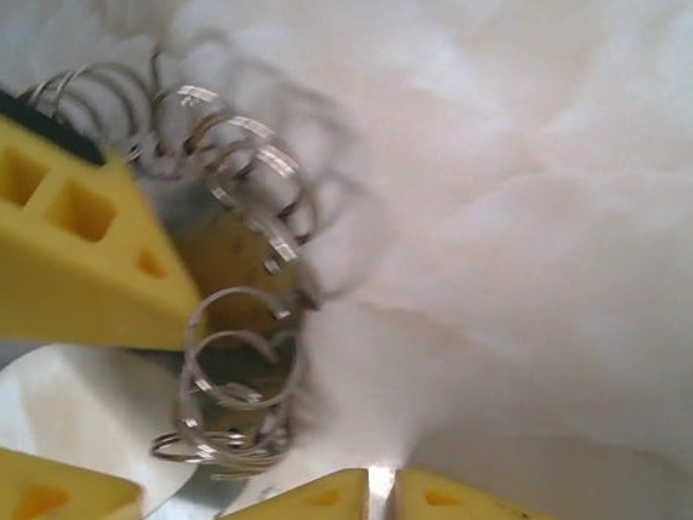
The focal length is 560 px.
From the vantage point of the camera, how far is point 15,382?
165 mm

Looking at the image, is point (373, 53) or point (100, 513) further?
point (373, 53)

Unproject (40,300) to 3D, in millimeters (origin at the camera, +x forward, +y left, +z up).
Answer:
(110, 58, -8)

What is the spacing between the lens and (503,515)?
7.1 cm

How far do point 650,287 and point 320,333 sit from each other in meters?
0.058

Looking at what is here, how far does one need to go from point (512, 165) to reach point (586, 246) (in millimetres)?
18

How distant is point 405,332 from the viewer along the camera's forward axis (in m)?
0.097

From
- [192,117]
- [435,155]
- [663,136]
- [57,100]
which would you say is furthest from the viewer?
[57,100]

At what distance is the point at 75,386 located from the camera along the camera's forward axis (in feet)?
0.489

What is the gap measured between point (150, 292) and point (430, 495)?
0.060 meters

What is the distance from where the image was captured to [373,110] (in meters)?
0.107

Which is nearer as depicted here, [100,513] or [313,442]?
[100,513]

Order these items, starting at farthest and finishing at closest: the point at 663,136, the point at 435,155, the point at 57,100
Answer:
the point at 57,100 → the point at 435,155 → the point at 663,136

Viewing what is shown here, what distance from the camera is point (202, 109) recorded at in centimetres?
13.4

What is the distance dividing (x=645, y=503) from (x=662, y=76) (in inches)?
2.39

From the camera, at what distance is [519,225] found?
0.088m

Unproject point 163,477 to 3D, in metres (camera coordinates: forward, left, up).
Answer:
(0.127, 0.041, -0.049)

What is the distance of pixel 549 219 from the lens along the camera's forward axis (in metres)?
0.086

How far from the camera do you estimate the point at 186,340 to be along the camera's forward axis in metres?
0.108

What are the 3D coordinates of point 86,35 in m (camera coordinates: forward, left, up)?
(0.164, 0.073, 0.063)

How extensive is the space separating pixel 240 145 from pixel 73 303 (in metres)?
0.046

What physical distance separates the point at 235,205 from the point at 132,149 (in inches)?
1.62

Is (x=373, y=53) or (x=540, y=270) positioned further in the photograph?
(x=373, y=53)
